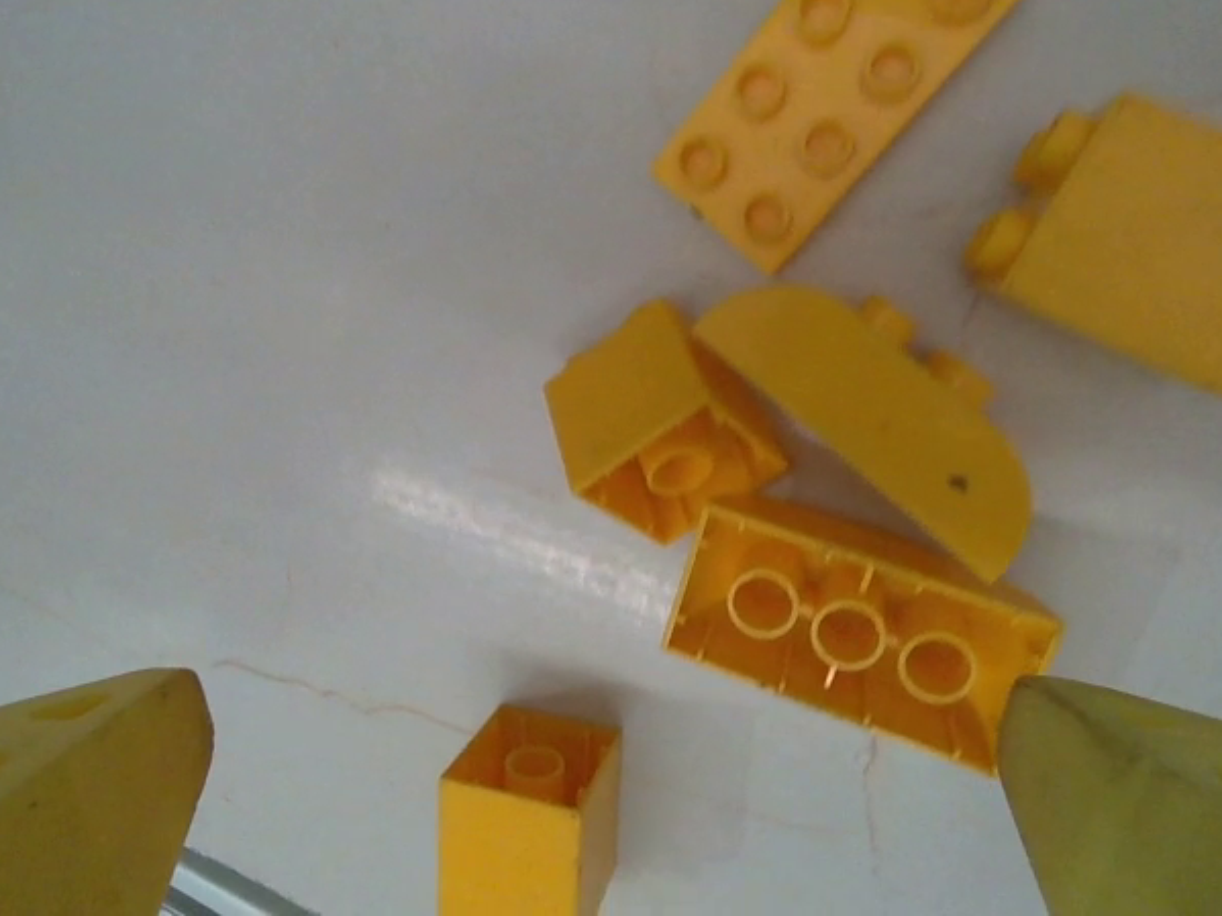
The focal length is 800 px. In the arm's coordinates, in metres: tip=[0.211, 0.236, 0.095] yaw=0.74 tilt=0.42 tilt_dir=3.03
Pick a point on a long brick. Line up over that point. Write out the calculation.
Long brick: pixel (857, 641)
Spot straight below the gripper: (694, 559)
Error right in the image ≈ 0.030 m
Error up in the image ≈ -0.014 m
Image right, in the arm's axes = (cos(yaw), sin(yaw)) = (cos(0.74), sin(0.74)) = (0.738, 0.674)
Image up, in the arm's axes = (-sin(yaw), cos(yaw)) = (-0.674, 0.738)
Move = error right × image right + error up × image up = 0.030 × (0.738, 0.674) + (-0.014) × (-0.674, 0.738) = (0.032, 0.010) m
Target = tip + move = (0.211, 0.236) + (0.032, 0.010) = (0.243, 0.246) m
Length of the move = √(0.032² + 0.010²) = 0.034 m
Lined up to begin with (within 0.02 m)? 0.034 ≥ 0.02, so no
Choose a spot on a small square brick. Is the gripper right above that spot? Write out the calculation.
Small square brick: pixel (531, 825)
Spot straight below the gripper: (694, 559)
Error right in the image ≈ -0.031 m
Error up in the image ≈ -0.057 m
Image right, in the arm's axes = (cos(yaw), sin(yaw)) = (cos(0.74), sin(0.74)) = (0.738, 0.674)
Image up, in the arm's axes = (-sin(yaw), cos(yaw)) = (-0.674, 0.738)
Move = error right × image right + error up × image up = -0.031 × (0.738, 0.674) + (-0.057) × (-0.674, 0.738) = (0.016, -0.063) m
Target = tip + move = (0.211, 0.236) + (0.016, -0.063) = (0.227, 0.173) m
Length of the move = √(0.016² + (-0.063)²) = 0.065 m
Lined up (within 0.02 m)? 0.065 ≥ 0.02, so no
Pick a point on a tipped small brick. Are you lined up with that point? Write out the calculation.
Tipped small brick: pixel (659, 425)
Spot straight below the gripper: (694, 559)
Error right in the image ≈ -0.005 m
Error up in the image ≈ 0.026 m
Image right, in the arm's axes = (cos(yaw), sin(yaw)) = (cos(0.74), sin(0.74)) = (0.738, 0.674)
Image up, in the arm's axes = (-sin(yaw), cos(yaw)) = (-0.674, 0.738)
Move = error right × image right + error up × image up = -0.005 × (0.738, 0.674) + 0.026 × (-0.674, 0.738) = (-0.021, 0.016) m
Target = tip + move = (0.211, 0.236) + (-0.021, 0.016) = (0.190, 0.252) m
Length of the move = √((-0.021)² + 0.016²) = 0.026 m
Lined up (within 0.02 m)? 0.026 ≥ 0.02, so no
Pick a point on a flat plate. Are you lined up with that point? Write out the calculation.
Flat plate: pixel (837, 70)
Spot straight below the gripper: (694, 559)
Error right in the image ≈ 0.022 m
Error up in the image ≈ 0.088 m
Image right, in the arm's axes = (cos(yaw), sin(yaw)) = (cos(0.74), sin(0.74)) = (0.738, 0.674)
Image up, in the arm's axes = (-sin(yaw), cos(yaw)) = (-0.674, 0.738)
Move = error right × image right + error up × image up = 0.022 × (0.738, 0.674) + 0.088 × (-0.674, 0.738) = (-0.043, 0.080) m
Target = tip + move = (0.211, 0.236) + (-0.043, 0.080) = (0.168, 0.316) m
Length of the move = √((-0.043)² + 0.080²) = 0.091 m
Lined up (within 0.02 m)? 0.091 ≥ 0.02, so no
